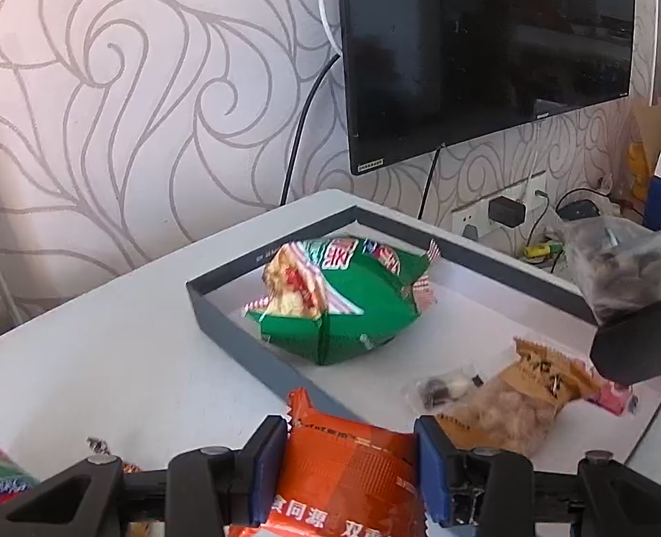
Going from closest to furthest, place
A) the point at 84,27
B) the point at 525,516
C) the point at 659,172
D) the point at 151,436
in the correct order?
1. the point at 525,516
2. the point at 151,436
3. the point at 84,27
4. the point at 659,172

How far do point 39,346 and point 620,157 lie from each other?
1567 millimetres

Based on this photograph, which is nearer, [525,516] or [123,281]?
[525,516]

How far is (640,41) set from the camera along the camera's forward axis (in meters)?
1.248

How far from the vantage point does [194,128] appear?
581 millimetres

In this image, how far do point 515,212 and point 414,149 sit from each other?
1.169ft

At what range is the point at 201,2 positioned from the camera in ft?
1.708

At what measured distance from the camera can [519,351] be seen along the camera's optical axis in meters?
0.281

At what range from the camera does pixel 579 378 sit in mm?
246

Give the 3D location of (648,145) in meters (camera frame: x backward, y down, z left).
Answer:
(-1.132, -0.342, -0.830)

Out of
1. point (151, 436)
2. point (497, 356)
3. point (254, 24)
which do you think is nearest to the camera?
point (151, 436)

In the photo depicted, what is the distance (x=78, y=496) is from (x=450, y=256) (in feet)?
1.104

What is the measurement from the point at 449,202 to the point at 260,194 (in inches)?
15.91

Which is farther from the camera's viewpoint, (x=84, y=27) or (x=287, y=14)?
(x=287, y=14)

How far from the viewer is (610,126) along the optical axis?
49.72 inches

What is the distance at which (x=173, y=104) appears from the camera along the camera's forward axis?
0.553 meters

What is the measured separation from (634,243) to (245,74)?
55.9 centimetres

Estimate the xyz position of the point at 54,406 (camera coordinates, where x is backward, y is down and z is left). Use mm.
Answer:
(-317, 94, 199)

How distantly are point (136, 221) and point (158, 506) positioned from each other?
538 mm

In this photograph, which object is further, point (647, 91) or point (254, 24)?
point (647, 91)

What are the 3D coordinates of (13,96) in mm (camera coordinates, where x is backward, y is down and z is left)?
(-433, -184, 328)

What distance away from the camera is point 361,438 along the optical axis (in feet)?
0.434

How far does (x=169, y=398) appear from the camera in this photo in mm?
318
